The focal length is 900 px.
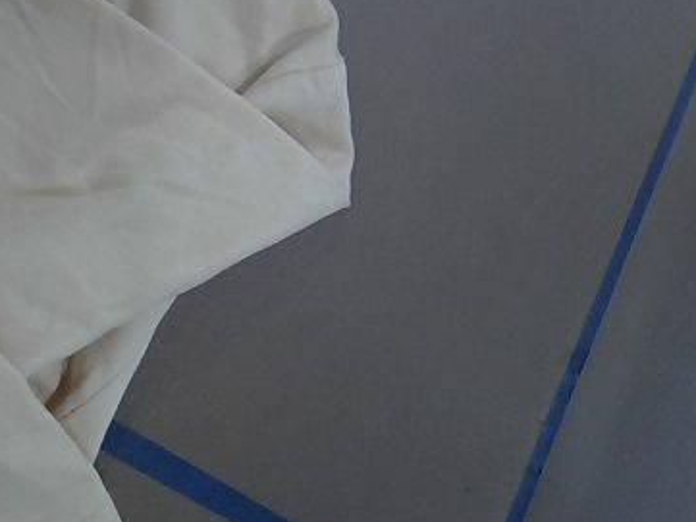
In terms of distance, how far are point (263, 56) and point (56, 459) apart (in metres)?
0.15

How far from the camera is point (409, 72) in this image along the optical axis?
0.35 metres

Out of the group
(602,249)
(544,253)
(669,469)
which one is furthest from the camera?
(669,469)

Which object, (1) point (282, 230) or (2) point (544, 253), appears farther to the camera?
(2) point (544, 253)

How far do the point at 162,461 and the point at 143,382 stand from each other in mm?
27

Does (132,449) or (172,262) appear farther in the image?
(132,449)

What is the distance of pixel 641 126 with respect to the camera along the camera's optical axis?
45.8cm

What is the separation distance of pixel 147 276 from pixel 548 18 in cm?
24.1

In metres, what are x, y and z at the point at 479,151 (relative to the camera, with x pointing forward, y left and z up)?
(0.380, -0.054, 0.046)

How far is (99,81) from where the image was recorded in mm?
255

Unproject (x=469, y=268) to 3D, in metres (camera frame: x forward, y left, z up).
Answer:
(0.378, -0.049, -0.003)

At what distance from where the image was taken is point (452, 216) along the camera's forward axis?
37.0 centimetres

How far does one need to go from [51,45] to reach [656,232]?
0.33 meters

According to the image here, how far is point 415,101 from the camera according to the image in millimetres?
354

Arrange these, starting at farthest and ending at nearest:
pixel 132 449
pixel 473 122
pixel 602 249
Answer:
pixel 602 249, pixel 473 122, pixel 132 449

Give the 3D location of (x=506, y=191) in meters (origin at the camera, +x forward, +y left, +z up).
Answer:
(0.392, -0.067, 0.030)

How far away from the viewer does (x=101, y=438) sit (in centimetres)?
25.7

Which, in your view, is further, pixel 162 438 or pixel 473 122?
pixel 473 122

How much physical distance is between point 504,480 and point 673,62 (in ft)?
0.76

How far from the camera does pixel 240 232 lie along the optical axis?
10.81 inches

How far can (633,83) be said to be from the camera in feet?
1.48

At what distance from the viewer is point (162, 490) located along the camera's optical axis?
284 mm

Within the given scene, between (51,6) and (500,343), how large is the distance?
9.20 inches
